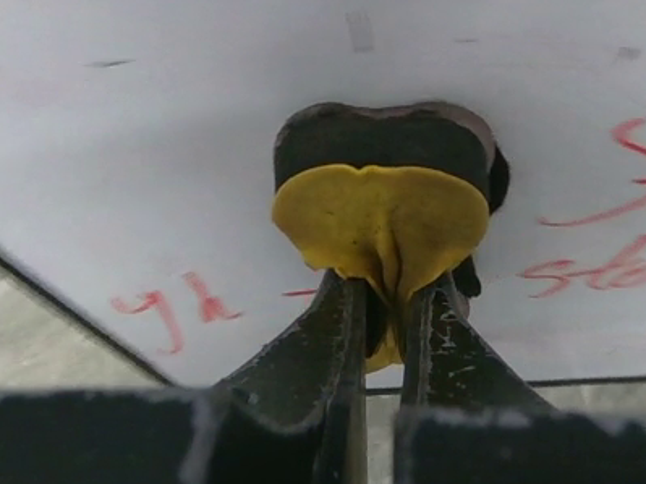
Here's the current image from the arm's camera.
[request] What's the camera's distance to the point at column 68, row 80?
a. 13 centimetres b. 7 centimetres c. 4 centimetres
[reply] a.
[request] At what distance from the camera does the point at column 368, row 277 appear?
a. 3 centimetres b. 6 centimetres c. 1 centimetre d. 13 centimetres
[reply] d.
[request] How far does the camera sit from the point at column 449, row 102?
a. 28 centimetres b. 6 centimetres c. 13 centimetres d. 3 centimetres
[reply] c.
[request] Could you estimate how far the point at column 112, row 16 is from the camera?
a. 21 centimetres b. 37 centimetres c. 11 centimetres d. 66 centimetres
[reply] c.
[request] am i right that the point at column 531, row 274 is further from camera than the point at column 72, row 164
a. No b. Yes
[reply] b.
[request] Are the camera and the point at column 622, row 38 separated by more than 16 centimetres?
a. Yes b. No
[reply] b.
